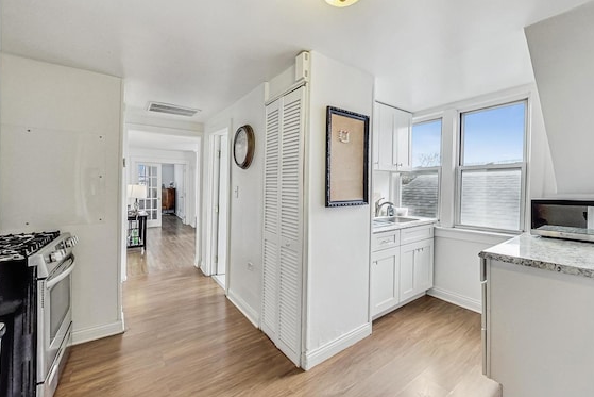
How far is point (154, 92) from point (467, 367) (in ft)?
12.0

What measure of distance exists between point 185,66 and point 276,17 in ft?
3.41

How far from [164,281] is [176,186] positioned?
7.32 meters

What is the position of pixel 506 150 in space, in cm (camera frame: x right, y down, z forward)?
(215, -49, 284)

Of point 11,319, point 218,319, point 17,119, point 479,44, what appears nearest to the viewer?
point 11,319

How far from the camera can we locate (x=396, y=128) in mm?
3355

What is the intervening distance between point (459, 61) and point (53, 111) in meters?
3.15

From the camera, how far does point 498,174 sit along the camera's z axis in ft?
9.49

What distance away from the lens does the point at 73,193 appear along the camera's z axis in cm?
241

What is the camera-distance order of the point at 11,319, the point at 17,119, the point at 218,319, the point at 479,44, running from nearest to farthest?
1. the point at 11,319
2. the point at 479,44
3. the point at 17,119
4. the point at 218,319

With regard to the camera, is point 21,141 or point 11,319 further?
point 21,141

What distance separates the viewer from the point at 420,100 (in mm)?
3091

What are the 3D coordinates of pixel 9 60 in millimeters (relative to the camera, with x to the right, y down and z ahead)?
(-2077, -994, 2214)

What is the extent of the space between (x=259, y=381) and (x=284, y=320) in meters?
0.46

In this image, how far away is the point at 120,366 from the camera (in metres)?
2.08

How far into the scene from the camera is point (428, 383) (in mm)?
1808

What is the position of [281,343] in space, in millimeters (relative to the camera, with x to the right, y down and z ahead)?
(-123, 1166, 2260)

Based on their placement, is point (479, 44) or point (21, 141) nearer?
point (479, 44)

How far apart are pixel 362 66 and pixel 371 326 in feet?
7.16

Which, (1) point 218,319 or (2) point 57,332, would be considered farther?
(1) point 218,319

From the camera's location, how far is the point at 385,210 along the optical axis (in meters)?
3.63

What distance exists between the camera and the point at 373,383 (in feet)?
5.99

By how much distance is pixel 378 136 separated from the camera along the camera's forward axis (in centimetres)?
312
